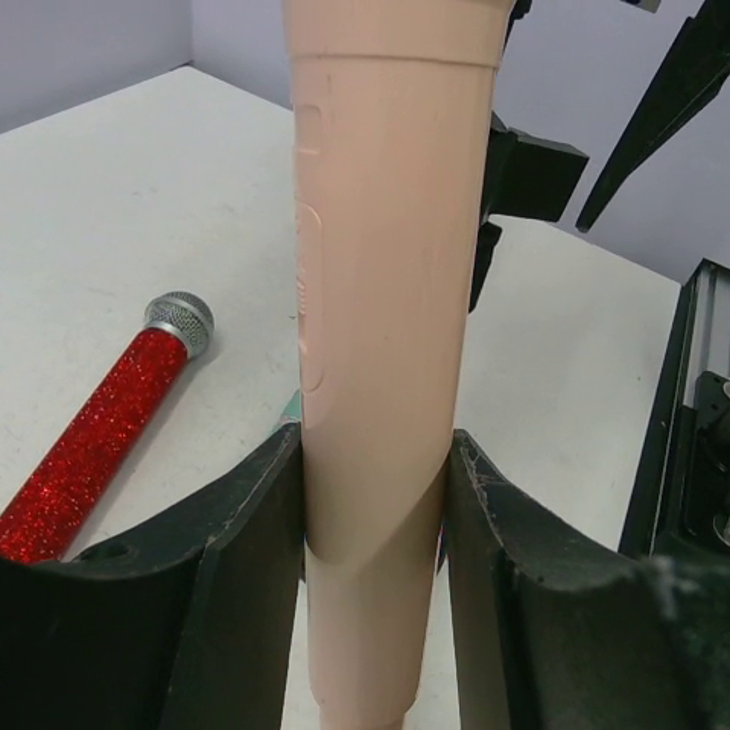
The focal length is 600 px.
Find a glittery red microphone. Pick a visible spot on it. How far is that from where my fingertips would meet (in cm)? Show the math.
Where the fingertips would meet: at (375, 440), depth ≈ 14.9 cm
Glittery red microphone: at (38, 525), depth ≈ 32.1 cm
Forward = object depth - fingertip depth = 32.1 - 14.9 = 17.2 cm
Right of the fingertips ≈ -18.8 cm
Down from the fingertips ≈ 6.6 cm
Total distance = √(forward² + right² + down²) = √(17.2² + (-18.8)² + 6.6²) = 26.3 cm
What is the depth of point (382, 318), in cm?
10.5
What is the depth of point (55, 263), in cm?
50.2
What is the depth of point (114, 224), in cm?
55.3
